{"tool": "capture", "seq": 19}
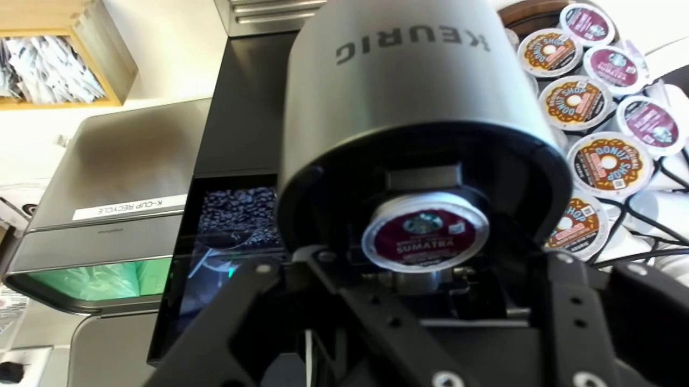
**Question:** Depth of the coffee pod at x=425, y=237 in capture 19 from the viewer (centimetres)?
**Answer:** roughly 15.8 cm

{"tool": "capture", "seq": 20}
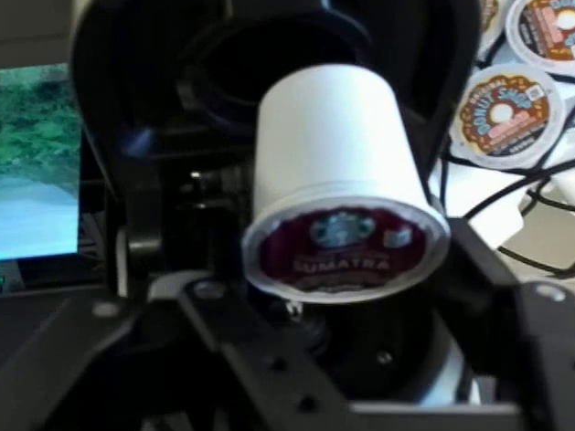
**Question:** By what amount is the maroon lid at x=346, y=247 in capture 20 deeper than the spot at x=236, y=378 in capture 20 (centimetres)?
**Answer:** roughly 6.6 cm

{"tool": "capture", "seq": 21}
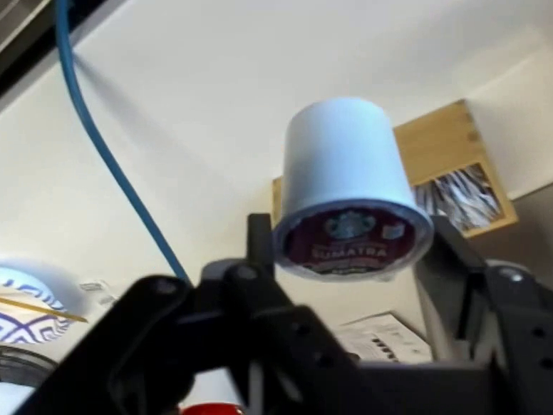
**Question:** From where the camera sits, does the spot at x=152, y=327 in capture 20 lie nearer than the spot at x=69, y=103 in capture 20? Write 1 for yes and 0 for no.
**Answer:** 1

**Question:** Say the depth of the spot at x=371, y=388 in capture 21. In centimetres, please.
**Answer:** roughly 8.0 cm

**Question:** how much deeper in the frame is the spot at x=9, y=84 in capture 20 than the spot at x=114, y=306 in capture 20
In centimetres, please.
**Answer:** roughly 15.7 cm

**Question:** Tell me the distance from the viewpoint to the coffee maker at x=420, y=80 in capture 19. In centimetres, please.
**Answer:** roughly 13.0 cm

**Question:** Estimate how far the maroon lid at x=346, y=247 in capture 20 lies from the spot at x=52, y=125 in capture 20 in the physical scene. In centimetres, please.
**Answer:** roughly 15.6 cm

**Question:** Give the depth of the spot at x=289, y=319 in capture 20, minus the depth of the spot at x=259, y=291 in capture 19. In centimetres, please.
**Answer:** 9.7 cm

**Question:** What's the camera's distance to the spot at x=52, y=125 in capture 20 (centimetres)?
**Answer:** roughly 26.3 cm

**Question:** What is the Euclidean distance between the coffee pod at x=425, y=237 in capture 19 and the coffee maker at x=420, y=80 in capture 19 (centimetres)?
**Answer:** roughly 6.2 cm

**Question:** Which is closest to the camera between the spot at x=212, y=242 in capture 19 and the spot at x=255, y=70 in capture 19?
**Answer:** the spot at x=212, y=242 in capture 19

